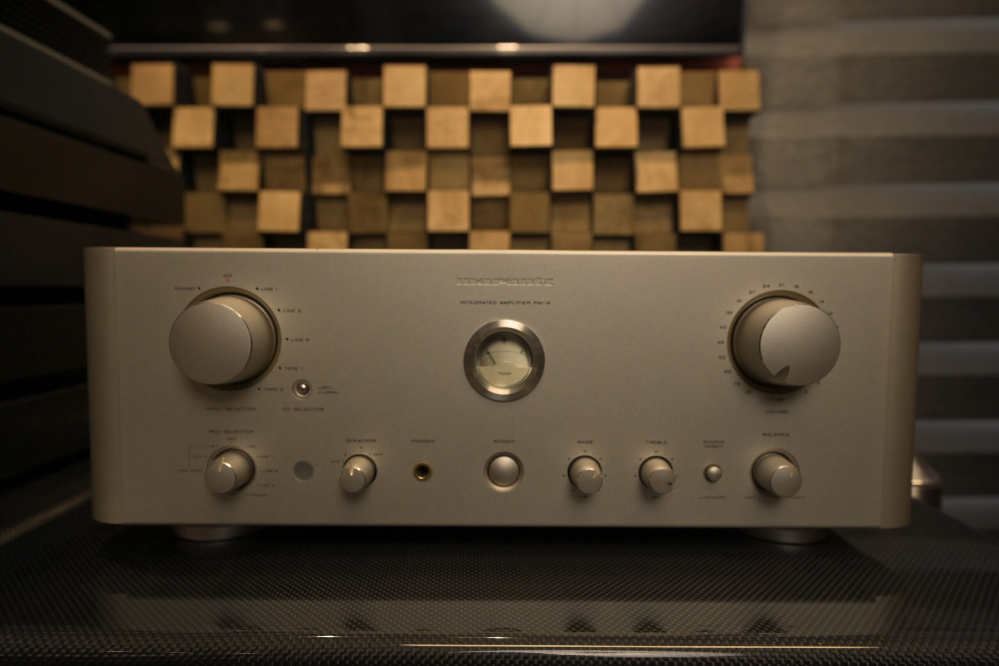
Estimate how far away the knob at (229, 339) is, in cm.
33.6
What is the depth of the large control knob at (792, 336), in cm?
33.8
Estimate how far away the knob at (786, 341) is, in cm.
33.8
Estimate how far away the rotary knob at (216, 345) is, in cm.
33.6
